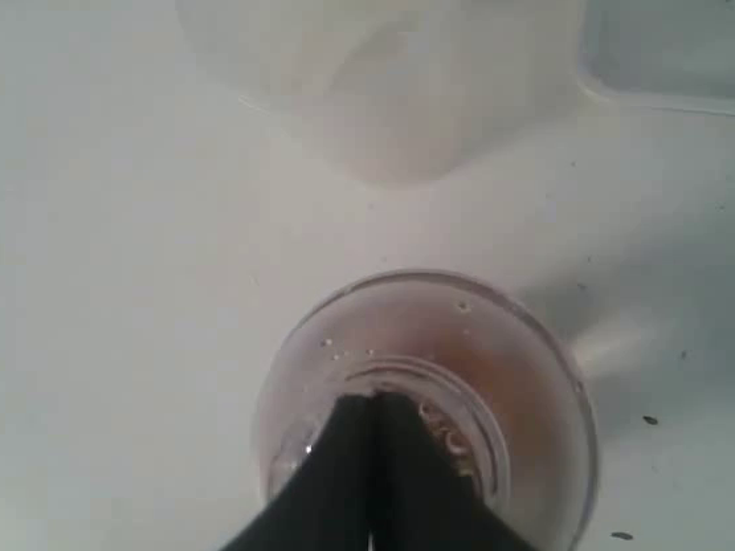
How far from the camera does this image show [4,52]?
1.444ft

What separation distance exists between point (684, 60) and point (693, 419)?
170mm

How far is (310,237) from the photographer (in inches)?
14.20

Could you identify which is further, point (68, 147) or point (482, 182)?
point (68, 147)

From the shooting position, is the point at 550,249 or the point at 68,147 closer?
the point at 550,249

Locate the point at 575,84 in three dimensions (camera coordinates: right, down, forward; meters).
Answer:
(0.106, -0.097, 0.331)

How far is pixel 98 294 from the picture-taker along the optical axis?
39.2 centimetres

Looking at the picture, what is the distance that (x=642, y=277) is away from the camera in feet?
1.020

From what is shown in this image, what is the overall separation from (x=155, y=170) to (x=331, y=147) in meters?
0.113

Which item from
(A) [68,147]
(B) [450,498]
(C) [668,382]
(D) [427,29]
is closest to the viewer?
(B) [450,498]

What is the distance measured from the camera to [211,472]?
35.7 centimetres

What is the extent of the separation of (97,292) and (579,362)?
0.276 metres

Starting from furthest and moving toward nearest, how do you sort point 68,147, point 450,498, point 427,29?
point 68,147, point 427,29, point 450,498

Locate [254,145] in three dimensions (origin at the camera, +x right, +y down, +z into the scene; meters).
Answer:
(-0.066, -0.076, 0.379)

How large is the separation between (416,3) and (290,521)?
1.108 ft

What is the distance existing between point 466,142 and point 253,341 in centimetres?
15.8

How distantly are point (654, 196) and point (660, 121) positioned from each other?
0.124 feet

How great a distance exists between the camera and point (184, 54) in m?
0.401

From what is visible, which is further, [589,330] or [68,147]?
[68,147]

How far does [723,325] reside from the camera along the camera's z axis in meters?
0.299

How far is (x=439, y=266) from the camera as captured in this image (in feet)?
1.111

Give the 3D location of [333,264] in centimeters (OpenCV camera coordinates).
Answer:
(-1.9, -0.6, 35.5)

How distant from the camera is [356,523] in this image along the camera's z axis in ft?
0.257
